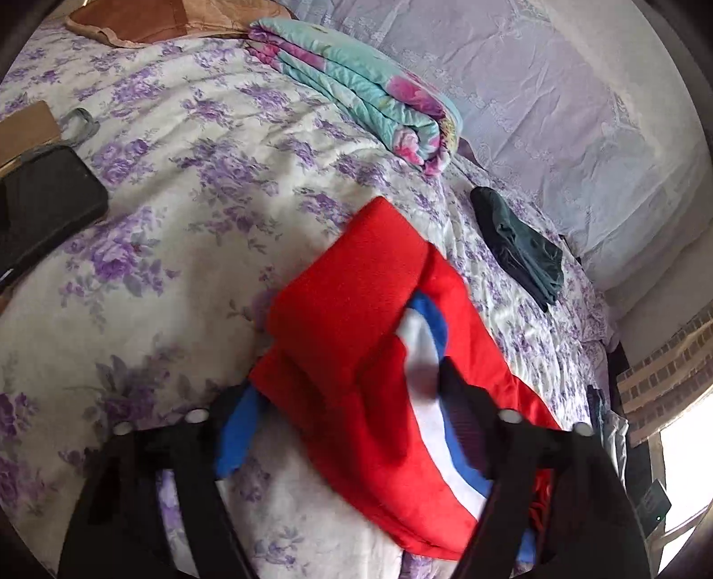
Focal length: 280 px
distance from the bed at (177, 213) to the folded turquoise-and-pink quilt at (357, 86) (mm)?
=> approx. 378 millimeters
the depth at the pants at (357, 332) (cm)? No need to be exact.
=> approx. 9 centimeters
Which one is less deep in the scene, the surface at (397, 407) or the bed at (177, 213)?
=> the surface at (397, 407)
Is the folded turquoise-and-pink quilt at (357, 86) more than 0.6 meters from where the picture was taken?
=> nope
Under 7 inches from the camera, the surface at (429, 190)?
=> nope
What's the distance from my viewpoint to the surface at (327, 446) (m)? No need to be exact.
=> approx. 0.08 meters
